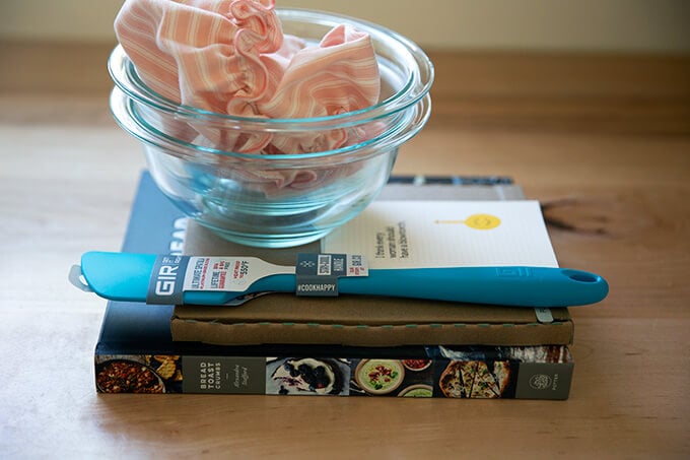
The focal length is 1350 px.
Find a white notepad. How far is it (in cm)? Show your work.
Location: (445, 235)
Edges: (324, 239), (547, 235)
Apparent span = √((547 - 324)² + (239 - 235)²) = 223 px
Actual span ≈ 13.0 cm
Distance from the camera = focal length · actual span / apparent span = 1350 · 13.0 / 223 = 78.7 cm
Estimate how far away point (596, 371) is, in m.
0.74
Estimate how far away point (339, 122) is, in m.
0.71
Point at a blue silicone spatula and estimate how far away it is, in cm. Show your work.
Location: (380, 280)
Edges: (71, 276), (607, 288)
Apparent span = √((607 - 71)² + (288 - 276)²) = 536 px
Actual span ≈ 28.8 cm
Distance from the camera = focal length · actual span / apparent span = 1350 · 28.8 / 536 = 72.5 cm
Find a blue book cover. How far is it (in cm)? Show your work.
Location: (297, 368)
Edges: (107, 319), (569, 388)
Apparent span = √((569 - 107)² + (388 - 319)²) = 467 px
Actual span ≈ 24.7 cm
Distance from the camera = focal length · actual span / apparent span = 1350 · 24.7 / 467 = 71.4 cm
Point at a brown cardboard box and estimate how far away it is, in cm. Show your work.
Location: (357, 307)
Edges: (178, 307), (567, 310)
Apparent span = √((567 - 178)² + (310 - 307)²) = 389 px
Actual span ≈ 20.7 cm
Distance from the camera = focal length · actual span / apparent span = 1350 · 20.7 / 389 = 71.8 cm
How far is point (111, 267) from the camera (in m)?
0.73
